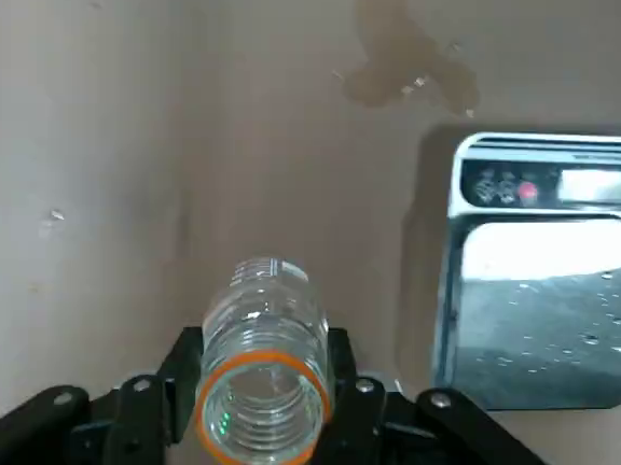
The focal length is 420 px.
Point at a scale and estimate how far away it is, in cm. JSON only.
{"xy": [535, 330], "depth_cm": 29.0}
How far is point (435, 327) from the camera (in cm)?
32.5
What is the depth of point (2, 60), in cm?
27.7
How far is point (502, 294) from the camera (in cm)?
28.6
